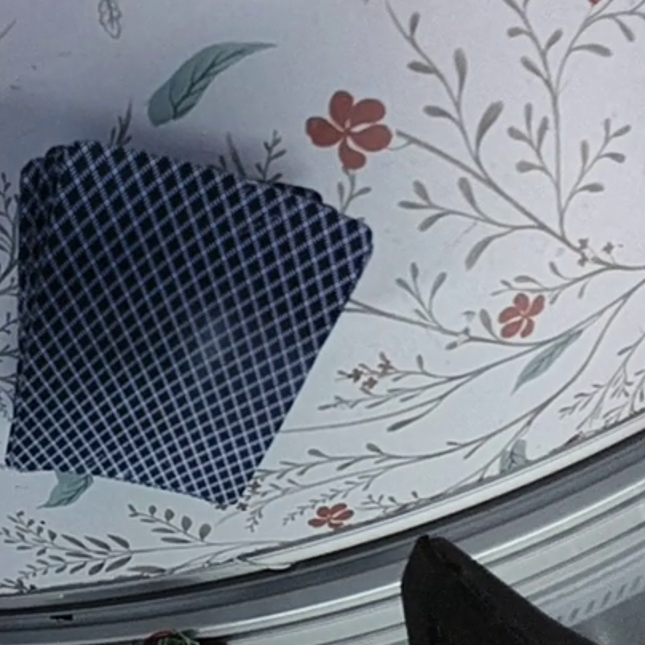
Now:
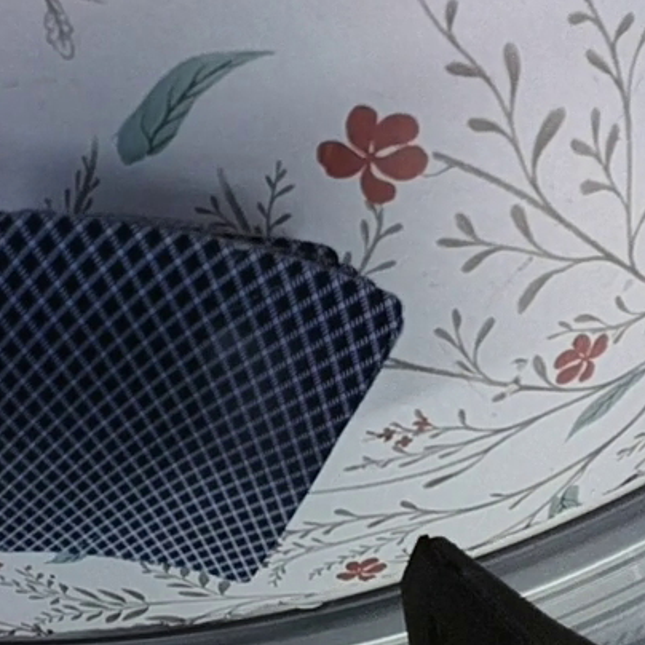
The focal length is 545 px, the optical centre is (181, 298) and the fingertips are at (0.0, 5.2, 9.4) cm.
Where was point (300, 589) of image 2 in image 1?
[275, 536]
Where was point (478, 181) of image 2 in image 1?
[431, 156]
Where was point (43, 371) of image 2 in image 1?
[84, 279]
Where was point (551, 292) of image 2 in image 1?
[493, 254]
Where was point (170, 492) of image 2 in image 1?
[173, 407]
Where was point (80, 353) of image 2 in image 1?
[116, 265]
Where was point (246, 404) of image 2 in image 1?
[246, 318]
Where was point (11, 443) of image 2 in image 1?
[45, 348]
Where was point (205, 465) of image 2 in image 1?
[206, 378]
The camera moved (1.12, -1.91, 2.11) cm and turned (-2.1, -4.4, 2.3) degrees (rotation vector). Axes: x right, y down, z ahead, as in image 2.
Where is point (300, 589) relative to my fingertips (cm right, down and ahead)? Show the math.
In image 1: (275, 536)
Lens distortion: too large to triangulate
Depth ≈ 15.9 cm
Right of the camera ≈ 3.9 cm
Down from the camera ≈ 9.6 cm
Offset = (right, down, depth) - fingertips = (3.9, 9.6, 15.9) - (0.0, 5.2, 9.4) = (3.9, 4.4, 6.5) cm
If I closed now, would that point be between the fingertips? no
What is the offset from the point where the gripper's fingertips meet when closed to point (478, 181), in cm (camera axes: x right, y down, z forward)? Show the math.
In image 1: (431, 156)
Lens distortion: too large to triangulate
Depth ≈ 9.3 cm
Right of the camera ≈ 5.7 cm
Down from the camera ≈ -2.3 cm
Offset = (right, down, depth) - fingertips = (5.7, -2.3, 9.3) - (0.0, 5.2, 9.4) = (5.7, -7.5, -0.1) cm
If I closed now, would that point be between the fingertips? no
